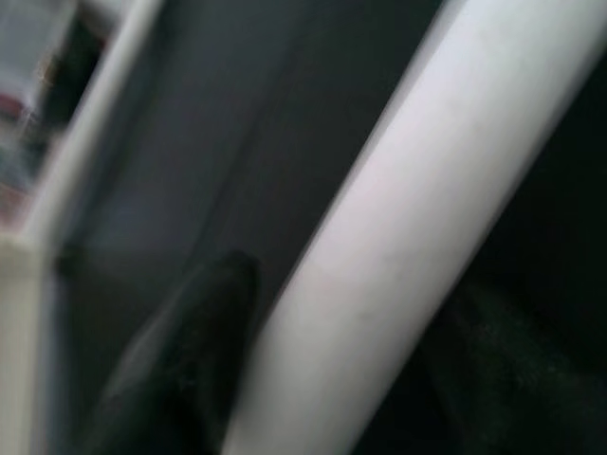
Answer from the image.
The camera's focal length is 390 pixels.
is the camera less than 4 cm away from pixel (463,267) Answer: no
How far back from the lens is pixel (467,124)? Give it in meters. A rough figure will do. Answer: around 0.07 m
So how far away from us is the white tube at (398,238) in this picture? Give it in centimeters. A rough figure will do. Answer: around 7 cm
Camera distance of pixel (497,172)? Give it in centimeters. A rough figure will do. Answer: around 7 cm
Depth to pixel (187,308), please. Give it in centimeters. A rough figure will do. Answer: around 7 cm
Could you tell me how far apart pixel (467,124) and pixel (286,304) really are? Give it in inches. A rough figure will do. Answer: around 2 in
